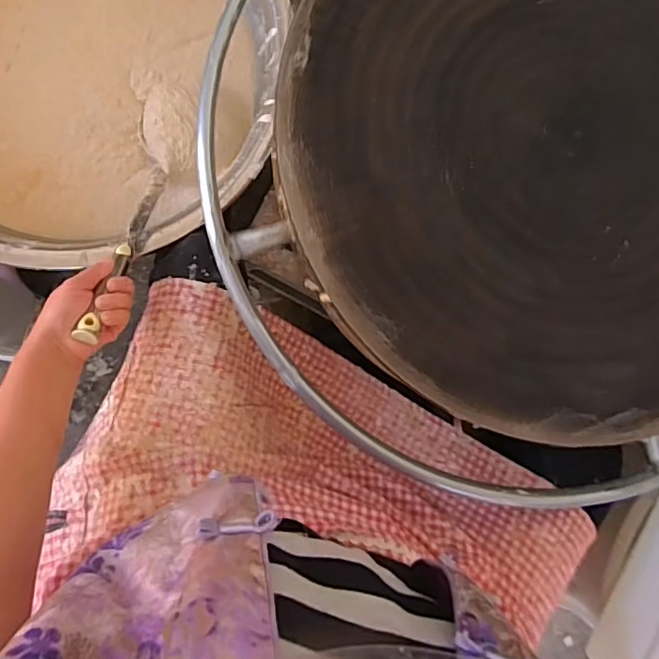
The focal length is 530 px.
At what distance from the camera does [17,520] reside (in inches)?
15.52

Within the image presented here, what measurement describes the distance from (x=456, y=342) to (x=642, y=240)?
215 millimetres

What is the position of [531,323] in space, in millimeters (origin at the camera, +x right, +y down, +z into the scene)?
(186, -15, 535)

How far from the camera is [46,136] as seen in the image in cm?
63.9

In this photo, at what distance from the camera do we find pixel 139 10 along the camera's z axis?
646 millimetres

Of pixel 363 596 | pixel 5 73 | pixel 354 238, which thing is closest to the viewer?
pixel 363 596

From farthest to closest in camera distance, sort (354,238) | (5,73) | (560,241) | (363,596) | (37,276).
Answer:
(37,276)
(5,73)
(560,241)
(354,238)
(363,596)

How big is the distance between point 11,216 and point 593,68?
685 mm

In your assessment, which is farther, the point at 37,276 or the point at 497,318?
the point at 37,276

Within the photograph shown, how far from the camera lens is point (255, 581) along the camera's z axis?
10.86 inches

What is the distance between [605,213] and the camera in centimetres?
54.5

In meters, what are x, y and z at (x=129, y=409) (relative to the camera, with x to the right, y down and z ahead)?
(-0.201, 0.073, 0.527)

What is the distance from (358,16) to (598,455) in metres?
0.568

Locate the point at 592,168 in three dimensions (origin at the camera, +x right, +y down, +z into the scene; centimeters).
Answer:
(25.4, -16.5, 53.7)

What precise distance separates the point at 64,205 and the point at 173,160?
0.160 m

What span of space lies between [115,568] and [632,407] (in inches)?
18.75

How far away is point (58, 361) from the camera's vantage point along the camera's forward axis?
471 millimetres

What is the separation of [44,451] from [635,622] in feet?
2.549

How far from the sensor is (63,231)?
652 millimetres

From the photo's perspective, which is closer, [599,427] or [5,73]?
[599,427]

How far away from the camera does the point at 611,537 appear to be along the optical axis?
0.882m

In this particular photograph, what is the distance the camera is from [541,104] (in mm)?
514

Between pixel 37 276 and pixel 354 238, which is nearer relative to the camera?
pixel 354 238
